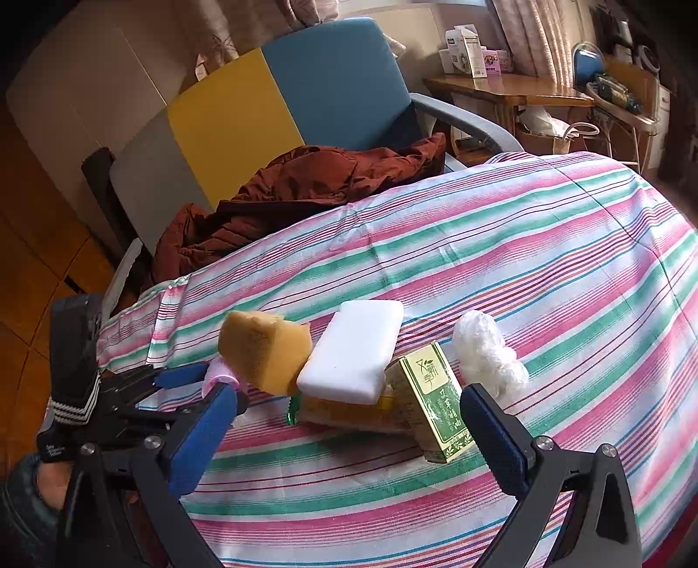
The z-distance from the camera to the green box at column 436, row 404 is 14.4 centimetres.
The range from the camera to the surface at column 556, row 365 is 16.3 centimetres.
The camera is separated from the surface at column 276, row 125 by 66.9 centimetres.
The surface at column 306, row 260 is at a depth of 32.0 centimetres.
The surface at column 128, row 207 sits 74.4 centimetres from the camera.
